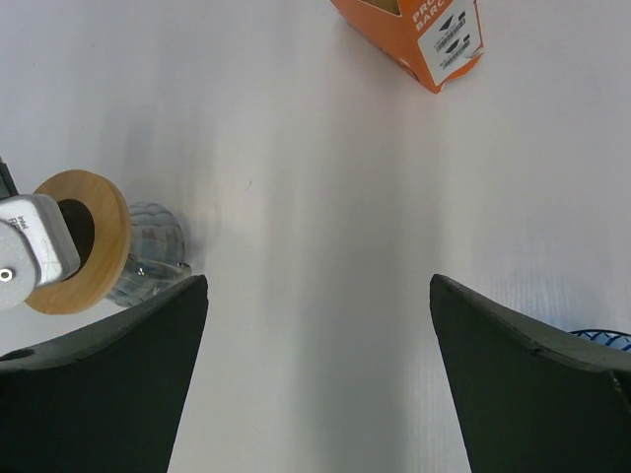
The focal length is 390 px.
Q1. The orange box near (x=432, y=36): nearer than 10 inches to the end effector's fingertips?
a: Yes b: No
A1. a

